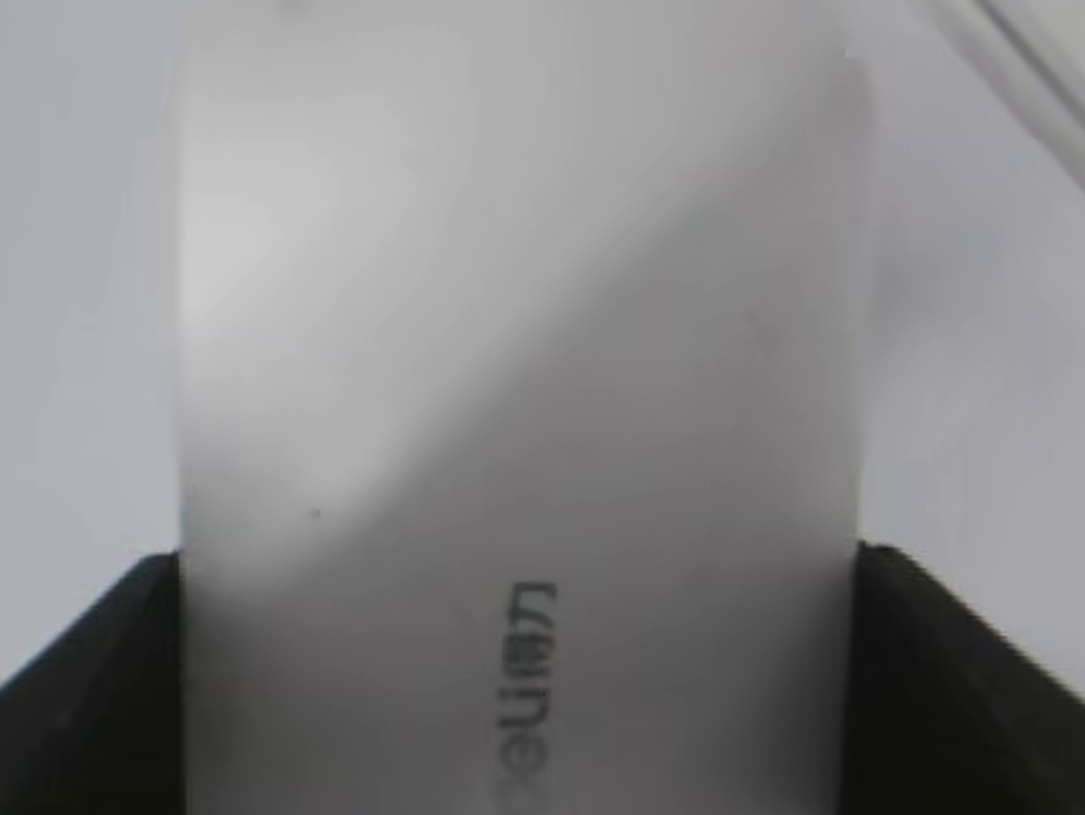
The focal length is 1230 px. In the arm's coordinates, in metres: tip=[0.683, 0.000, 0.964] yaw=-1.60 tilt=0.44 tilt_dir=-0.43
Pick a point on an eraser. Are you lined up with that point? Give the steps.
Eraser: at (516, 571)
Where the gripper would land: (516, 635)
Error right in the image ~ -0.004 m
Error up in the image ~ 0.010 m
Image right, in the arm's axes = (cos(yaw), sin(yaw)) = (cos(-1.60), sin(-1.60)) = (-0.029, -1.000)
Image up, in the arm's axes = (-sin(yaw), cos(yaw)) = (1.000, -0.029)
Move = error right * image right + error up * image up = -0.004 * (-0.029, -1.000) + 0.010 * (1.000, -0.029) = (0.010, 0.004) m
Target = tip + move = (0.683, 0.000) + (0.010, 0.004) = (0.693, 0.004) m
Length of the move = sqrt(0.010**2 + 0.004**2) = 0.011 m
Lined up (within 0.02 m)? 0.011 < 0.02, so yes
